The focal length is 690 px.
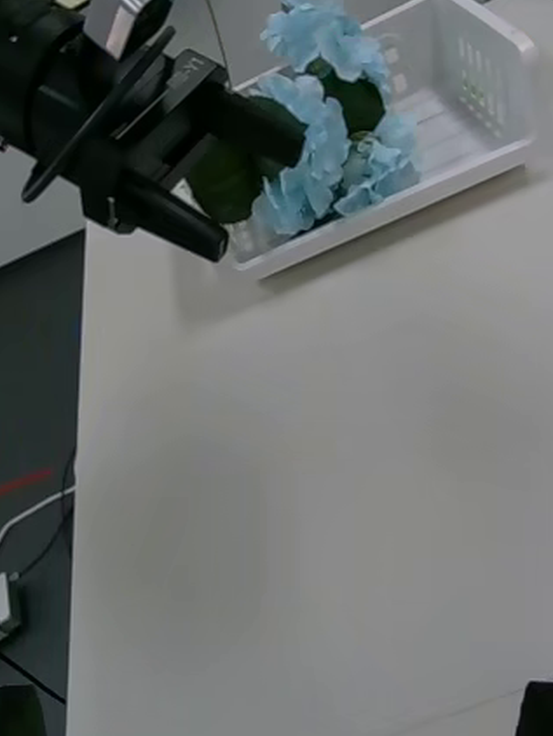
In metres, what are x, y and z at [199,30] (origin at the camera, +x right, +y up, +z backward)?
(-0.248, 1.094, -2.200)

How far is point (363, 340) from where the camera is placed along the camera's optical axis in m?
0.627

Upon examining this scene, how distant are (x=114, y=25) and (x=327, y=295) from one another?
0.401 metres

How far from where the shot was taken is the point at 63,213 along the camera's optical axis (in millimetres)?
2606

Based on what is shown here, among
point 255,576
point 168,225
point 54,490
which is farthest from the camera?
point 54,490

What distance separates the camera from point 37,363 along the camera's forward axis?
219.6cm

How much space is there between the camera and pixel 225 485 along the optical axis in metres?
0.575

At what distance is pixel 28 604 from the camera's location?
61.39 inches

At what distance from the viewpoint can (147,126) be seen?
0.375 meters

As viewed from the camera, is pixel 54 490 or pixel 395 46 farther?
pixel 54 490

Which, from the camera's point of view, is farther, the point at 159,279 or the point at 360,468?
the point at 159,279

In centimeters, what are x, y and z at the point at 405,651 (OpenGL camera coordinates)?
(8.1, -17.7, -42.9)

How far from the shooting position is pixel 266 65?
232.7 cm

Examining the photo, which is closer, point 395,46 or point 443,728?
point 443,728

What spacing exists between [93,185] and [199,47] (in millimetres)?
2105

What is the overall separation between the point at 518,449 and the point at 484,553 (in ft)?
0.279

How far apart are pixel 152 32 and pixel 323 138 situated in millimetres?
318

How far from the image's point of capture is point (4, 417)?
206.2 cm

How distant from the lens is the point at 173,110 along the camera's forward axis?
1.258ft

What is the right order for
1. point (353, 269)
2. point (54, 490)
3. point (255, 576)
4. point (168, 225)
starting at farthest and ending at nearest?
point (54, 490) > point (353, 269) > point (255, 576) > point (168, 225)

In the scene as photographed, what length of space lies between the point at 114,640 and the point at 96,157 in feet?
1.165

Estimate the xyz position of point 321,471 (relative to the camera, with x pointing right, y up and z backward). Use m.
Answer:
(0.036, -0.082, -0.546)

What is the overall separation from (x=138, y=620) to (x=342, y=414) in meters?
0.229
